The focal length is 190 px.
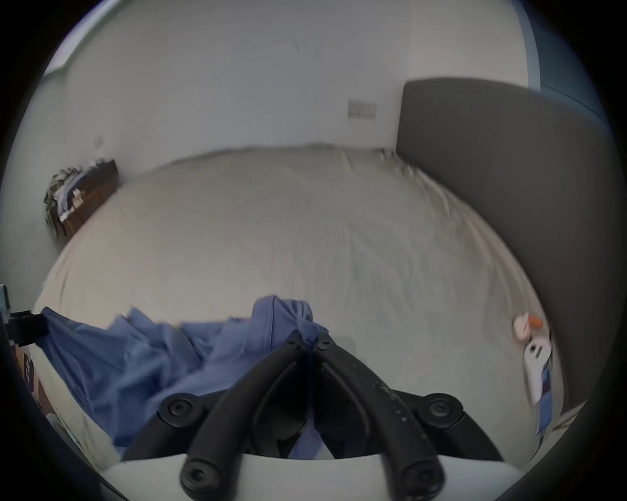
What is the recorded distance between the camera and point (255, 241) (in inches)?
15.05

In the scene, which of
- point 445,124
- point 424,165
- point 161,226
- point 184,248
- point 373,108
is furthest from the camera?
point 373,108

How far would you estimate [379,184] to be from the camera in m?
0.61

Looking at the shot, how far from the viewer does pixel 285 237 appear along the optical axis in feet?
1.28

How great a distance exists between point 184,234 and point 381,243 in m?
0.48

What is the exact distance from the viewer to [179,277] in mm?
303

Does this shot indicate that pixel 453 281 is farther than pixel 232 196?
No

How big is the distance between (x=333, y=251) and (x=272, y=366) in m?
0.30

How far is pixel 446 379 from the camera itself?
0.587 feet

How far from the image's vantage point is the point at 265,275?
31.7cm

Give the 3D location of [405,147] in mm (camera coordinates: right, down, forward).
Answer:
(541, -614, 897)

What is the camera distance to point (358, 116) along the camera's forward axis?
0.92m

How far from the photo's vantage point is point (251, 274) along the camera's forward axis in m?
0.32

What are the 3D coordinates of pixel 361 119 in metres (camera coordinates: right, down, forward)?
(0.293, -0.817, 0.933)

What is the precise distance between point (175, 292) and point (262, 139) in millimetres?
1059

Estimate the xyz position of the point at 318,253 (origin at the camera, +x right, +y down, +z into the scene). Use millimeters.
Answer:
(10, 5, 357)

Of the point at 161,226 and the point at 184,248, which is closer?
the point at 184,248

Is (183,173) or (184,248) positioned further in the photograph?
(183,173)

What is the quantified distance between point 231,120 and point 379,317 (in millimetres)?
1260

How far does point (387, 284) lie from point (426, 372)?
16.3 centimetres

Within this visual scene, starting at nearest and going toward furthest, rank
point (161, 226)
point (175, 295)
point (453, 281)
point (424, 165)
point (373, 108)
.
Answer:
point (175, 295) < point (453, 281) < point (161, 226) < point (424, 165) < point (373, 108)

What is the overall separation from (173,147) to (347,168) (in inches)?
47.56

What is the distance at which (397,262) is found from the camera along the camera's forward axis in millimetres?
343
